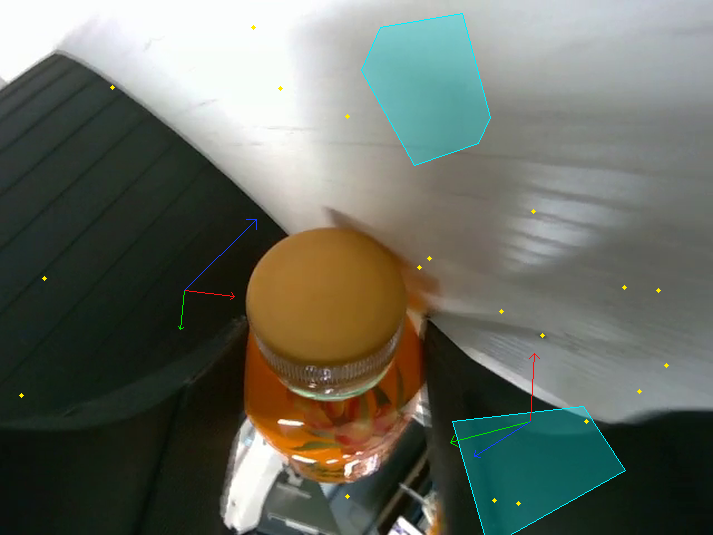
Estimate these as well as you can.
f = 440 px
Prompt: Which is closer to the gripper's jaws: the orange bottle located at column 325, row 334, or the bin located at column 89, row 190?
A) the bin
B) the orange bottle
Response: B

